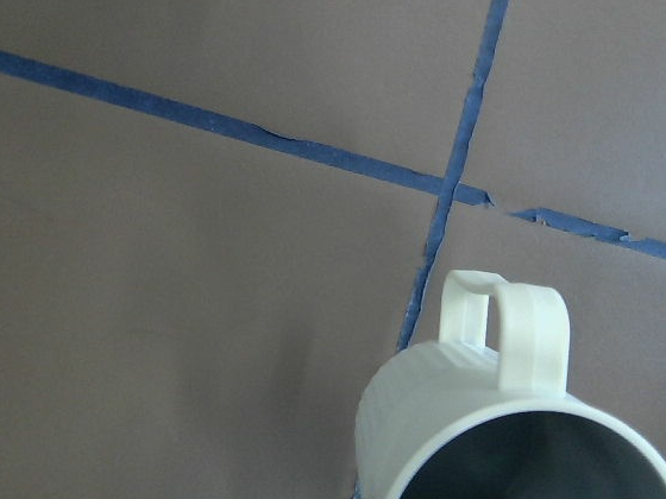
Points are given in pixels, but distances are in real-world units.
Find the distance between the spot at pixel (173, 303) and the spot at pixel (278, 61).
13.8 cm
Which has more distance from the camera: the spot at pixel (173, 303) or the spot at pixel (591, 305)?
The spot at pixel (591, 305)
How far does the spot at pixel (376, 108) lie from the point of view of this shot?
29.7 cm
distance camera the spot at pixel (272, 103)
28.6 cm
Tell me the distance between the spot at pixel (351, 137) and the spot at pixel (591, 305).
18.6 cm
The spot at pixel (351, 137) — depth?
29.7 cm
